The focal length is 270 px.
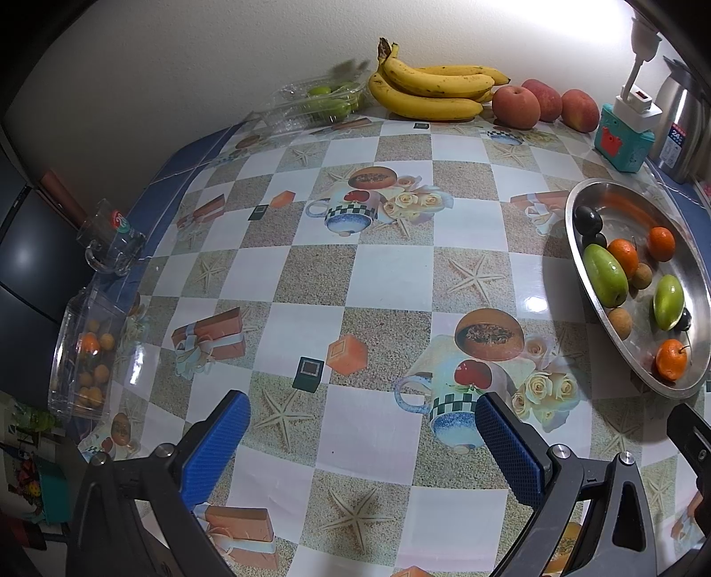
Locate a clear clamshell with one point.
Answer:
[320, 104]

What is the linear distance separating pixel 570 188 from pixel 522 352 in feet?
0.711

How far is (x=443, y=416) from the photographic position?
0.537 feet

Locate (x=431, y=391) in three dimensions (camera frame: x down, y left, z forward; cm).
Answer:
(5.3, -4.7, 17.2)

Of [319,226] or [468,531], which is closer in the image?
[468,531]

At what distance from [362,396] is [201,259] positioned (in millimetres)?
244

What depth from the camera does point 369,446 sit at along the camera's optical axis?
0.165 metres

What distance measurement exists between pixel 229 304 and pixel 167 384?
0.108 metres

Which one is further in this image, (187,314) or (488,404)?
(187,314)

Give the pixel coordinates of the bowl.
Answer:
[591, 195]

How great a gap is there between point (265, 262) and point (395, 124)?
0.263 m

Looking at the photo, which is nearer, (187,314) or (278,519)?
(278,519)

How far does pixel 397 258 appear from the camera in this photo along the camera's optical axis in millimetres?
223

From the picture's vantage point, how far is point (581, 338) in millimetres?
161

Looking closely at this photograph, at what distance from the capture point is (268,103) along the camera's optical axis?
366 millimetres

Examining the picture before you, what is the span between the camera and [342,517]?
0.478ft

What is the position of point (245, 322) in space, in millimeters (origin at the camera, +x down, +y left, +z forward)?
(9, 101, 227)

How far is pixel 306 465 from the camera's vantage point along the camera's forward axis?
0.545 ft

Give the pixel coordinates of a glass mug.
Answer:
(111,239)

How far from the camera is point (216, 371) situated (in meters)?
0.211
